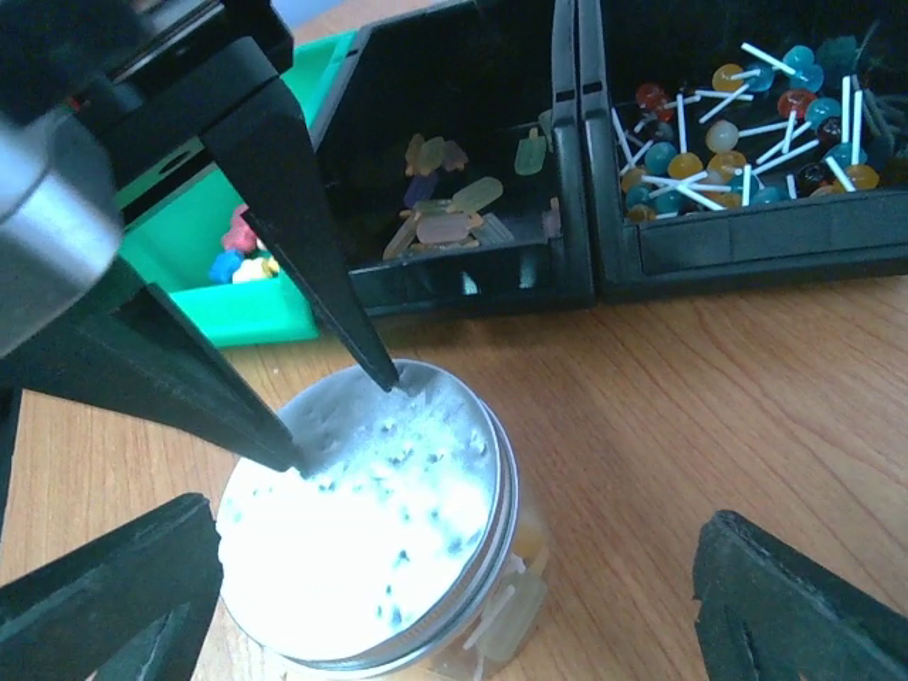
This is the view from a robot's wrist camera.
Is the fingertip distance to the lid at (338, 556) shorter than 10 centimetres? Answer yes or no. Yes
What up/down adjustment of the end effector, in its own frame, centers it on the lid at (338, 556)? Down 3.3 centimetres
